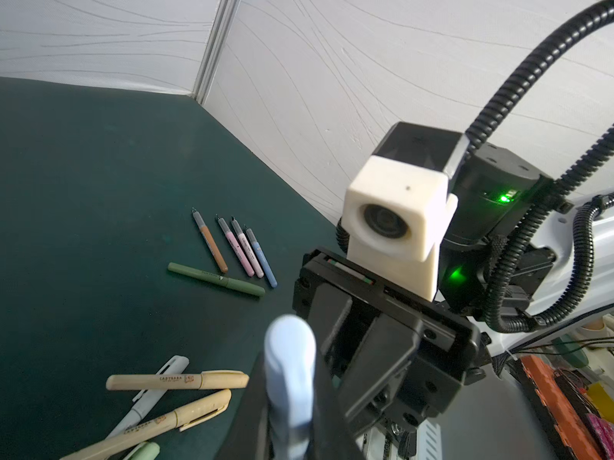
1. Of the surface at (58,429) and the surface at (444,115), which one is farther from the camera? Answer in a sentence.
The surface at (444,115) lies farther out.
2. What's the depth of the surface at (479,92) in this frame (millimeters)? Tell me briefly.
Approximately 530 mm.
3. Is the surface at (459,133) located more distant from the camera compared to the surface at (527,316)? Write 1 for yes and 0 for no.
0
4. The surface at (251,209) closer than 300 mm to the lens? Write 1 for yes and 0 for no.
0
